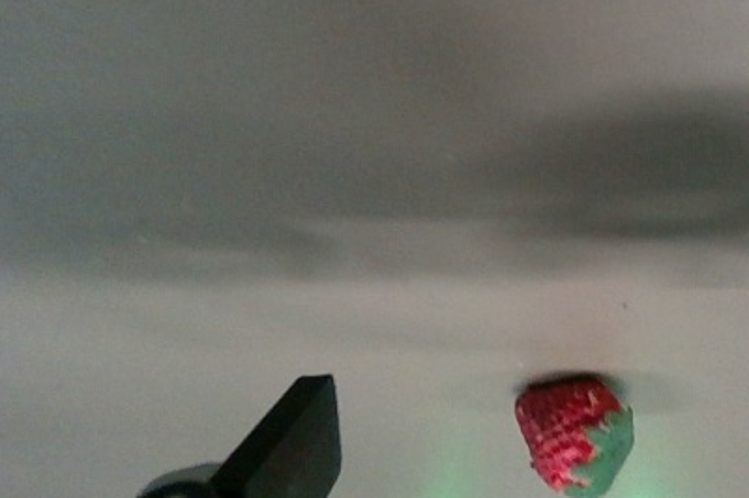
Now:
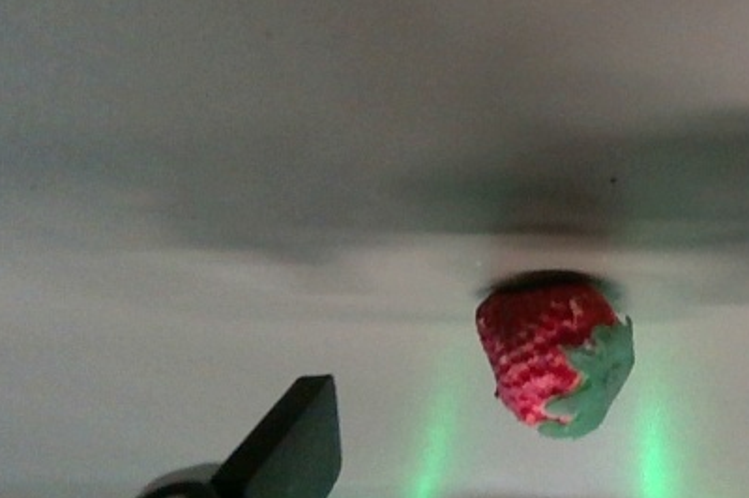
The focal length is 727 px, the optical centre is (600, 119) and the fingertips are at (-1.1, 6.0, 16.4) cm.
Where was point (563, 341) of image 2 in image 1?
[584, 422]
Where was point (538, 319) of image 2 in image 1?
[565, 406]
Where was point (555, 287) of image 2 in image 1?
[576, 382]
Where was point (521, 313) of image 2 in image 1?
[551, 402]
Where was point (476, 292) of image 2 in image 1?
[513, 389]
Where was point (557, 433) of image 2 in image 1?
[577, 494]
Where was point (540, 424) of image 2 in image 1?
[565, 487]
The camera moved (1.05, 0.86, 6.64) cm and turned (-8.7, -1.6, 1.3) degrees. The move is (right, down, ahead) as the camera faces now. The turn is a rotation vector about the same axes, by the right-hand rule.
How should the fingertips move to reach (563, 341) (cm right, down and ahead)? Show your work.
Match in image 1: (584, 422)
Lens distortion: small
With the camera's turn undone = (584, 422) rotated by (8.7, 1.6, -1.3) degrees = (610, 299)
Shift in x = 610 - 563 = 47 px
Pixels from centre = 610 - 600 = 10 px
Depth = (focal length · move right - pixels from centre · move ahead) / shift = (727 · 1.05 - 10 · 6.64) / 47 = (763.35 - 66.4) / 47 = 696.95 / 47 = 14.8 cm
Right of the camera = (x - centre x) · depth / focal length = (563 - 600) · 14.8 / 727 = -0.8 cm
Down from the camera = (y - centre y) · depth / focal length = (341 - 119) · 14.8 / 727 = 4.5 cm
From the fingertips = (right, down, depth) - fingertips = (-0.8, 4.5, 14.8) - (-1.1, 6.0, 16.4) = (0.3, -1.5, -1.6) cm
Would closing now pinch that exact spot? maybe
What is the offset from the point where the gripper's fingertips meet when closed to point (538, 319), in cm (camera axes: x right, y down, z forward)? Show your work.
Match in image 1: (565, 406)
Lens distortion: small
With the camera's turn undone = (565, 406) rotated by (8.7, 1.6, -1.3) degrees = (592, 285)
Shift in x = 592 - 538 = 54 px
Pixels from centre = 592 - 600 = -8 px
Depth = (focal length · move right - pixels from centre · move ahead) / shift = (727 · 1.05 - (-8) · 6.64) / 54 = (763.35 - (-53.12)) / 54 = 816.47 / 54 = 15.1 cm
Right of the camera = (x - centre x) · depth / focal length = (538 - 600) · 15.1 / 727 = -1.3 cm
Down from the camera = (y - centre y) · depth / focal length = (319 - 119) · 15.1 / 727 = 4.2 cm
From the fingertips = (right, down, depth) - fingertips = (-1.3, 4.2, 15.1) - (-1.1, 6.0, 16.4) = (-0.2, -1.8, -1.3) cm
Would closing now pinch that exact spot? no
